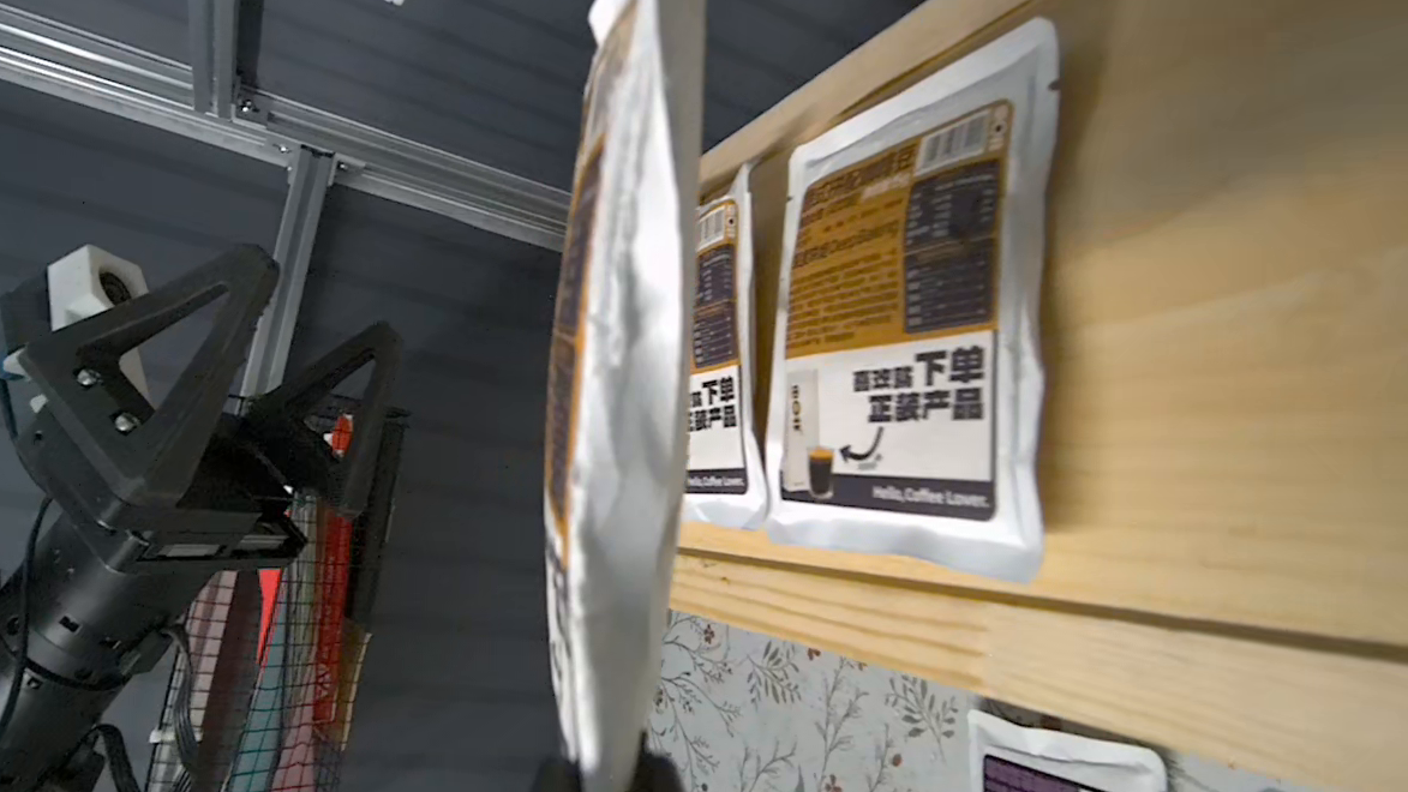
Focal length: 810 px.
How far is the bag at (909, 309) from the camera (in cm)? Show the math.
Real size ≈ 12.0 cm
Opposite edges: (901, 553), (918, 83)
Size in pixels = √((918 - 901)² + (553 - 83)²) = 470 px
Distance from the camera = focal length × real size / size in pixels = 810 × 12.0 / 470 = 20.7 cm
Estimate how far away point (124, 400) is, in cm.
26.3
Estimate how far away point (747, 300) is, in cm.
27.6
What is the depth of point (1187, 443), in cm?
15.3
